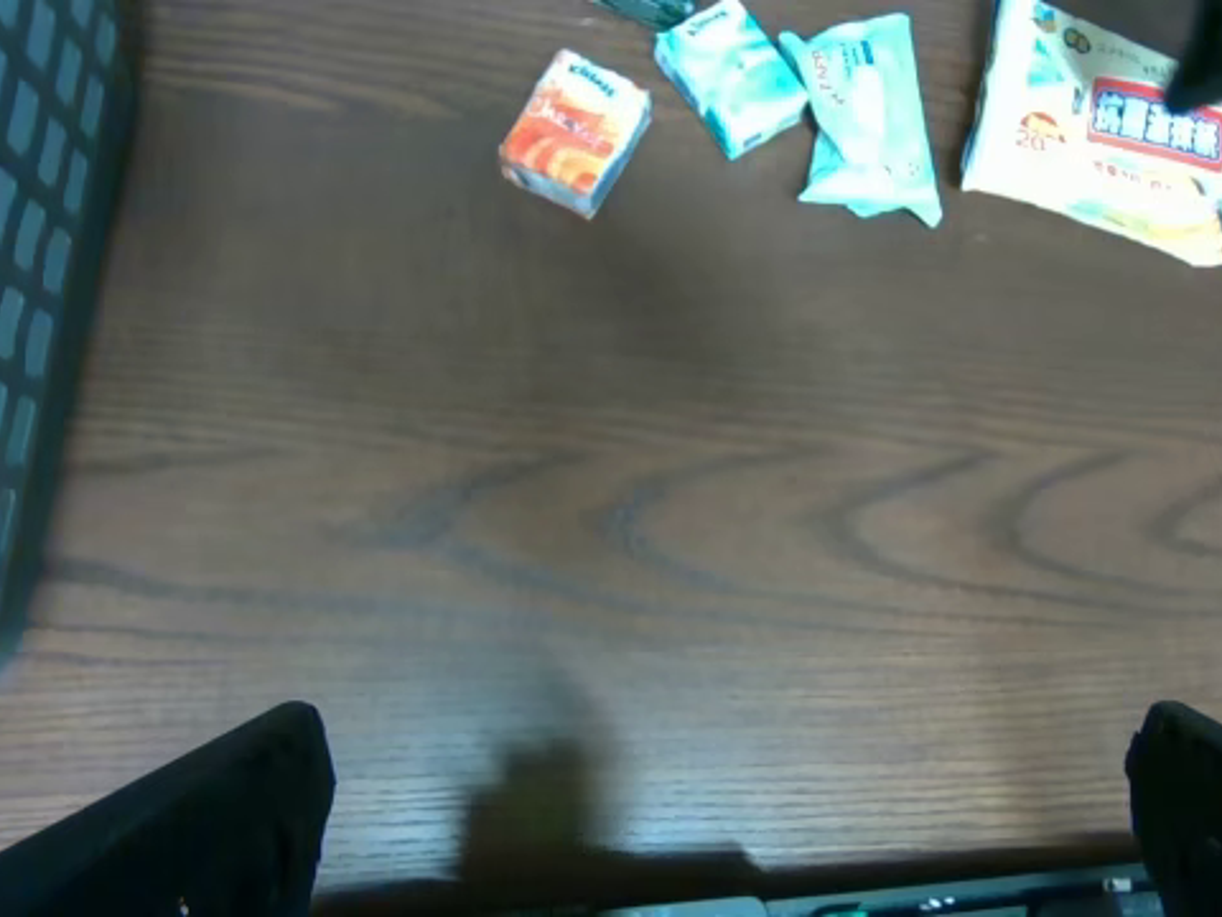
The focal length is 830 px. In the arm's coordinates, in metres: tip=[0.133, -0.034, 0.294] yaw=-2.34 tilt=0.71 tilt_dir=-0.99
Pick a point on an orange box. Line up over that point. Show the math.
Orange box: pixel (589, 113)
Spot straight below the gripper: (593, 681)
Offset right in the picture: about -0.017 m
Offset up in the picture: about 0.278 m
Picture right, in the arm's axes = (cos(yaw), sin(yaw)) = (cos(-2.34), sin(-2.34)) = (-0.696, -0.718)
Picture up, in the arm's axes = (-sin(yaw), cos(yaw)) = (0.718, -0.696)
Move = offset right * picture right + offset up * picture up = -0.017 * (-0.696, -0.718) + 0.278 * (0.718, -0.696) = (0.211, -0.181) m
Goal = tip + move = (0.133, -0.034) + (0.211, -0.181) = (0.344, -0.215) m
Length of the move = sqrt(0.211^2 + (-0.181)^2) = 0.278 m
Lined up already (within 0.02 m)? 0.278 >= 0.02, so no
